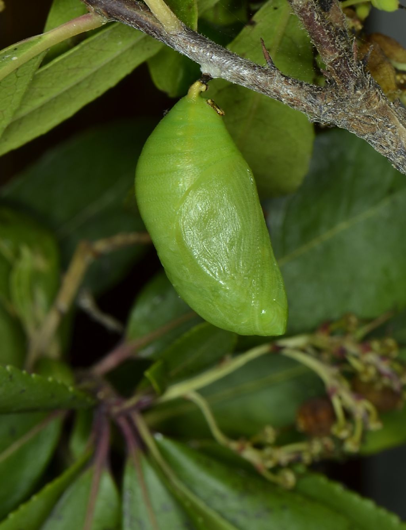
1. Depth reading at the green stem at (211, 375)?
I'd say 4.8 in.
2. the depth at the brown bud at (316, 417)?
Close to 5.1 in.
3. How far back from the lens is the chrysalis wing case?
Depth: 3.8 in.
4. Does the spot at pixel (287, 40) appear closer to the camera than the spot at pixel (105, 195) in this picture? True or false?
True.
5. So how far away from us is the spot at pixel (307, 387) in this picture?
That's 5.5 in.
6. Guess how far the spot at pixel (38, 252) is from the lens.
I'd say 5.3 in.
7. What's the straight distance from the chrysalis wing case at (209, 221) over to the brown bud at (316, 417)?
Estimated: 1.7 in.
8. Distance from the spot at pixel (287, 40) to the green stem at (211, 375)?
That's roughly 1.8 in.
